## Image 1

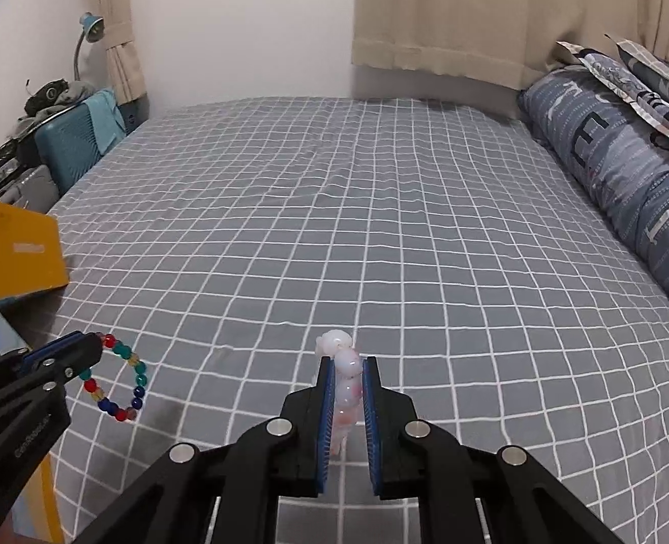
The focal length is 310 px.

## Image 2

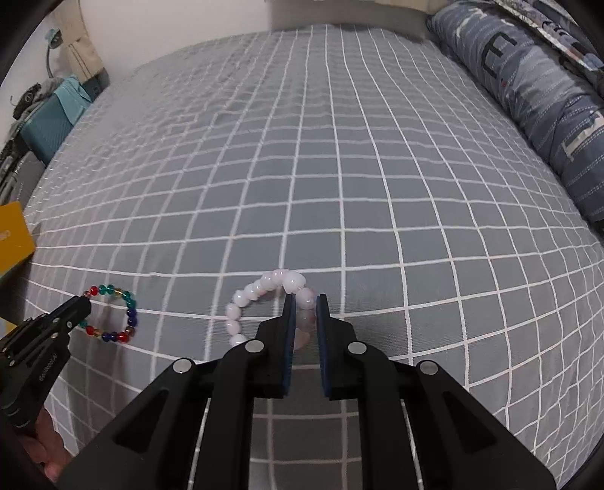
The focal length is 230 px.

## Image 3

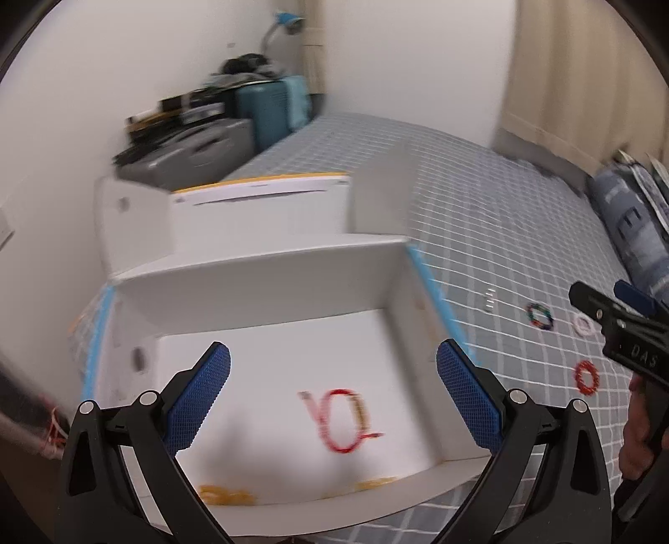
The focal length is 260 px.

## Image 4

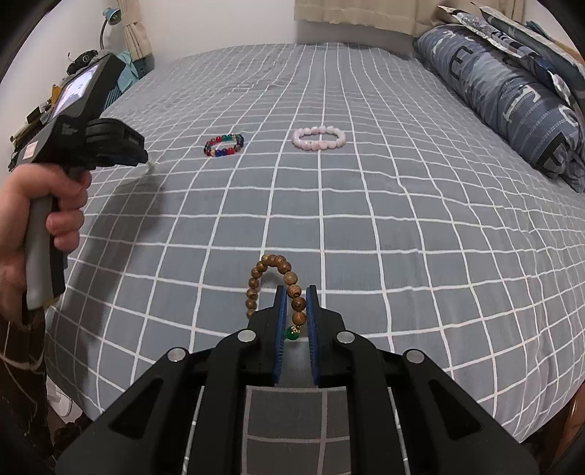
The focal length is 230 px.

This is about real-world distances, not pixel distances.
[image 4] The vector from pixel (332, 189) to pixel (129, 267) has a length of two hundred thirty millimetres.
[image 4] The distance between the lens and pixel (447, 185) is two hundred forty-three millimetres.
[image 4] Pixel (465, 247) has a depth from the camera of one hundred eighty-nine millimetres.
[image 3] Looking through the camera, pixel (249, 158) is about eight hundred thirteen millimetres away.
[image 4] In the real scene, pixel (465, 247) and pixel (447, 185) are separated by ninety-seven millimetres, point to point.
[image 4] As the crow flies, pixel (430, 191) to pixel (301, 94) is three hundred ninety-two millimetres.
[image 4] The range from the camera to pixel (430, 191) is two hundred thirty-five millimetres.
